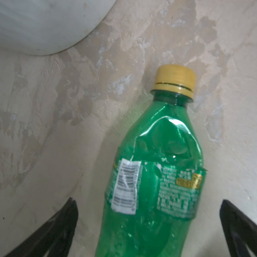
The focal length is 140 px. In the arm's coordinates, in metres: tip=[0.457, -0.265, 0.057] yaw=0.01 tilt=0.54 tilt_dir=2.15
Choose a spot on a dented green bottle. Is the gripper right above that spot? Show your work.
Dented green bottle: at (155, 177)
Where the gripper would land: (147, 207)
Gap right in the picture: about 0.004 m
Gap up in the picture: about 0.017 m
Picture right, in the arm's axes = (cos(yaw), sin(yaw)) = (cos(0.01), sin(0.01)) = (1.000, 0.010)
Picture up, in the arm's axes = (-sin(yaw), cos(yaw)) = (-0.010, 1.000)
Move = gap right * picture right + gap up * picture up = 0.004 * (1.000, 0.010) + 0.017 * (-0.010, 1.000) = (0.004, 0.017) m
New position = tip + move = (0.457, -0.265) + (0.004, 0.017) = (0.461, -0.248) m
Length of the move = sqrt(0.004^2 + 0.017^2) = 0.017 m
Lined up (within 0.02 m)? 0.017 < 0.02, so yes
